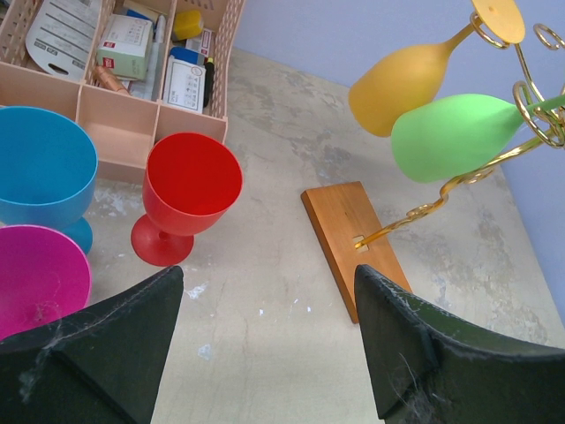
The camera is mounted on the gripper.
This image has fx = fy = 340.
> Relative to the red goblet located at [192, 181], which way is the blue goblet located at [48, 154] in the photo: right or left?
left
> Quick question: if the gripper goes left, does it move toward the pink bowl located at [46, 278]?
yes
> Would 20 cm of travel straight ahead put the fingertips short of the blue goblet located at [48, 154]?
no
